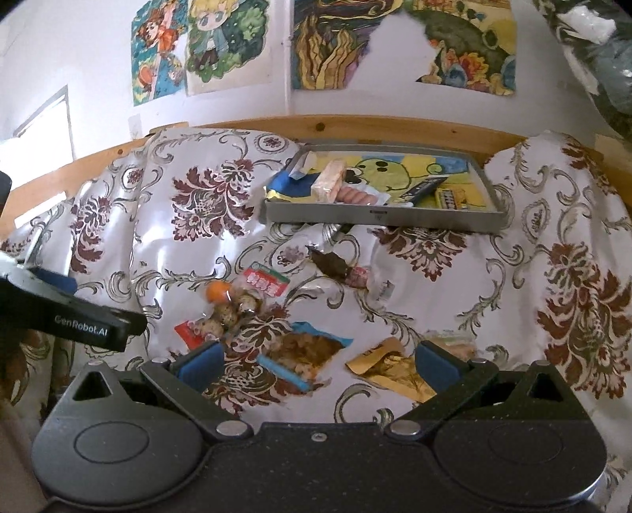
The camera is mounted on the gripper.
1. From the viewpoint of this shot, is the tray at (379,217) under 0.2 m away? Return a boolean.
false
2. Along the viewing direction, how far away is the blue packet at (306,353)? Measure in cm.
about 28.0 cm
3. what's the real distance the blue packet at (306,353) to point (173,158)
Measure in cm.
about 43.1 cm
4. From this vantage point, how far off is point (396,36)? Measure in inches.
about 19.1 in
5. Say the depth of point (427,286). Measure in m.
about 0.346 m
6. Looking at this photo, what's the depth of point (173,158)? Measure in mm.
about 471 mm
